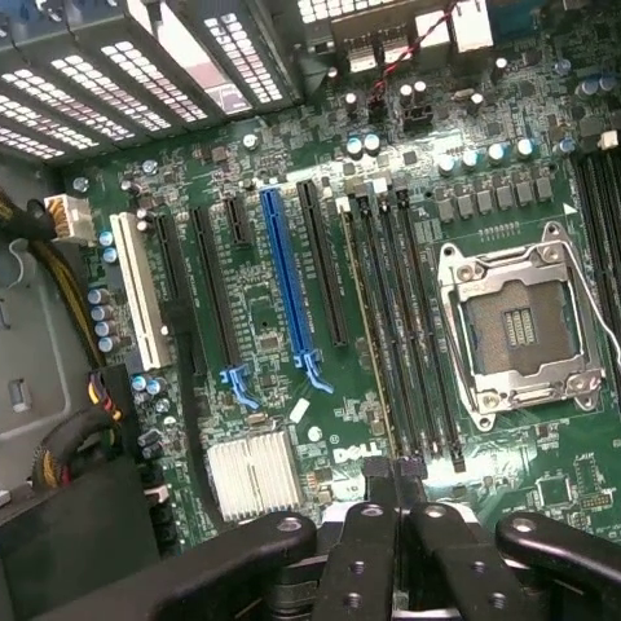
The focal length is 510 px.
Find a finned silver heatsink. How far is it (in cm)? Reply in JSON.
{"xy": [252, 468], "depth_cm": 28.1}
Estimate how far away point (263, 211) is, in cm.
27.7
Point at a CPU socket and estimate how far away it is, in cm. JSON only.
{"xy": [516, 307], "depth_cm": 27.2}
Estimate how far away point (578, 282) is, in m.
0.27
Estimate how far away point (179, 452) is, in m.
0.29
